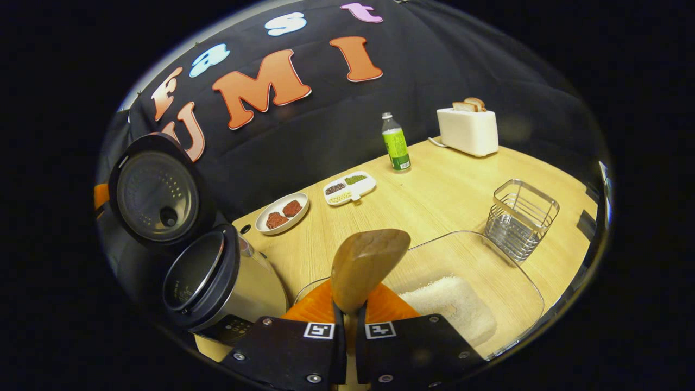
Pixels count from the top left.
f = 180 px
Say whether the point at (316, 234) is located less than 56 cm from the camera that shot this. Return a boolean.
true

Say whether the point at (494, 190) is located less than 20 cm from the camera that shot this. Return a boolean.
false

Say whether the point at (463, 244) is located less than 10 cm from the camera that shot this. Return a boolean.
false

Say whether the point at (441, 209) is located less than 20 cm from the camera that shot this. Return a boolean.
false

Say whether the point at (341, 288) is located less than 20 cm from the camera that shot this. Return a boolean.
true

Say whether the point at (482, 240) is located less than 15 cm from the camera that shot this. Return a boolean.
false

